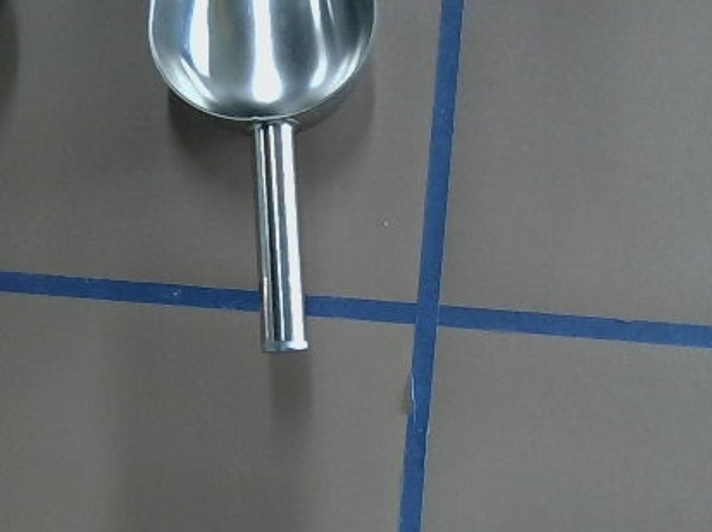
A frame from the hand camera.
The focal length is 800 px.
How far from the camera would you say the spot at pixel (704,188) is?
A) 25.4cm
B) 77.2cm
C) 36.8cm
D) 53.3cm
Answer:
C
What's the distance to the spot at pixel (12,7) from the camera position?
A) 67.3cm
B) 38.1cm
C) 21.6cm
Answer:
B
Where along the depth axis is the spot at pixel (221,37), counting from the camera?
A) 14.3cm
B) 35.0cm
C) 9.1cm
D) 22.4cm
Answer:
B
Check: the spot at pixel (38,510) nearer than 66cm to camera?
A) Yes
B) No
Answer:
A
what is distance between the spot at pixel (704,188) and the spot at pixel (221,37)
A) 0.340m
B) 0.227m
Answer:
B
